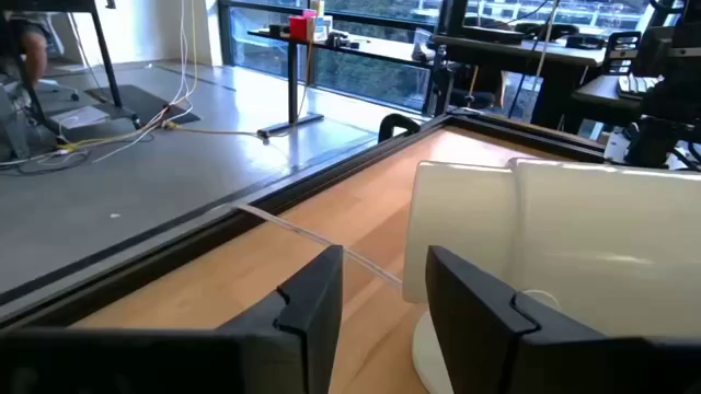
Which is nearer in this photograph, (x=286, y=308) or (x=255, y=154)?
(x=286, y=308)

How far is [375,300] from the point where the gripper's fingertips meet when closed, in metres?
0.21

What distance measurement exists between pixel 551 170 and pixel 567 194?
1.6 cm

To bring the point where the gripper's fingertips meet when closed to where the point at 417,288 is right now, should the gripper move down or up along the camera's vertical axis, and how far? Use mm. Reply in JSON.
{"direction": "down", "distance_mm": 26}

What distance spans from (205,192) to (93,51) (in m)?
2.84

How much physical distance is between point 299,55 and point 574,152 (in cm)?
308.0

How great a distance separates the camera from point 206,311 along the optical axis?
0.27 m

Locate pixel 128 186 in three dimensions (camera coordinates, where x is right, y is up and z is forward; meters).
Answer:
(-1.400, 0.090, 2.188)

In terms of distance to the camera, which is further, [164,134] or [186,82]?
[186,82]

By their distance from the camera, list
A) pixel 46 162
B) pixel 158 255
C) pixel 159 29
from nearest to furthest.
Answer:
pixel 158 255 → pixel 46 162 → pixel 159 29

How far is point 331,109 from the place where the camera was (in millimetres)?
3877

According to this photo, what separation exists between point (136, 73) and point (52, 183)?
280.1 cm

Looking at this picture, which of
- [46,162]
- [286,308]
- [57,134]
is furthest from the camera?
[57,134]

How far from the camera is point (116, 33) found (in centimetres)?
420.0

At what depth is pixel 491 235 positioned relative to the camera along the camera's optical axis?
0.556 ft

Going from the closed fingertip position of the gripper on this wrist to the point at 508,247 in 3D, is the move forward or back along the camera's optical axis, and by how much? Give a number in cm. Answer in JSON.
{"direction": "forward", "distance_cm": 5.9}

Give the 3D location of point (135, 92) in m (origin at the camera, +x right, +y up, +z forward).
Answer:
(-2.352, 1.171, 3.783)

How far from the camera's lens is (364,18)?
393.6 cm

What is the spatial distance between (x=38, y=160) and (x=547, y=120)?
3.03 meters

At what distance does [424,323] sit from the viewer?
0.28 meters

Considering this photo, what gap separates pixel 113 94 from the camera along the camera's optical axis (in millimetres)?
3208

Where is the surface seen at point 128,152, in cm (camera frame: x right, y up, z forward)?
(-166.0, 35.8, 259.4)

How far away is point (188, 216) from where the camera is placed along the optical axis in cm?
196.3

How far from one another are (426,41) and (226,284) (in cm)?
227.2

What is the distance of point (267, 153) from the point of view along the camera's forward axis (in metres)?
2.79

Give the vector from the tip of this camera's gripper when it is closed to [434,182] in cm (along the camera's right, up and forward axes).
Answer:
(3.1, 2.9, 7.2)

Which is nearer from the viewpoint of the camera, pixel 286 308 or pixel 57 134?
pixel 286 308
